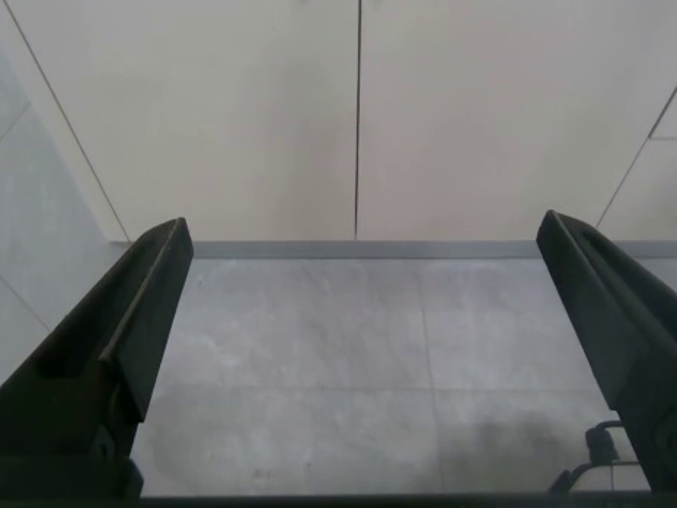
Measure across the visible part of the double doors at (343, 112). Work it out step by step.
Physical span ≈ 84.7 cm
Endpoints: (64, 112), (658, 112)
Apparent span = 658 - 64 = 594 px
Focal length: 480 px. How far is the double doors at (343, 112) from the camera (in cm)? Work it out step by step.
Distance = focal length × physical span / apparent span = 480 × 84.7 / 594 = 68.4 cm
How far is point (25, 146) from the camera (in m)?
0.651
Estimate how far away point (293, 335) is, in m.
0.919
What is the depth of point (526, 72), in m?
0.620
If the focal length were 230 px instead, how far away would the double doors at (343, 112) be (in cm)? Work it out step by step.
Distance = focal length × physical span / apparent span = 230 × 84.7 / 594 = 32.8 cm
